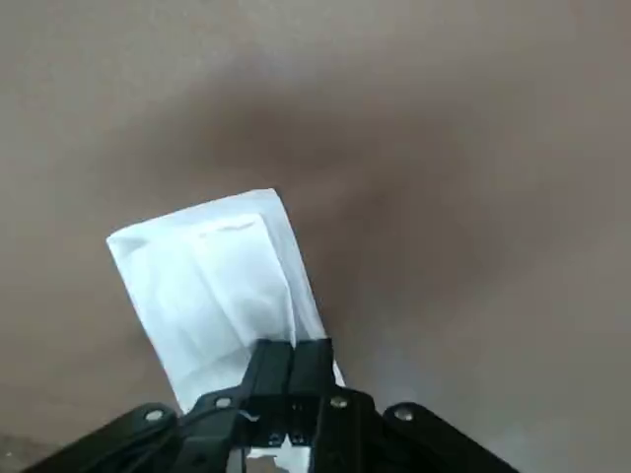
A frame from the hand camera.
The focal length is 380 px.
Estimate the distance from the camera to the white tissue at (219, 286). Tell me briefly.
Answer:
Estimated at 6.2 inches.
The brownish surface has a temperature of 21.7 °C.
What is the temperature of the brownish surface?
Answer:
21.7 °C
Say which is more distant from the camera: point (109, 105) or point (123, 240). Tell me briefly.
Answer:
Point (123, 240) is further.
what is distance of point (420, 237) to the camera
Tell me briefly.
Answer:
Close to 6.0 inches.
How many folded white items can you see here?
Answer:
There is one folded white item.
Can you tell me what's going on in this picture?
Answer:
A black gripper is positioned at a folded white tissue or cloth lying on a plain brownish surface.
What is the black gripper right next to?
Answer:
A folded white tissue or cloth
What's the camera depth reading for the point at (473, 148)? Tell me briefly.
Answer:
The depth is 5.5 inches.
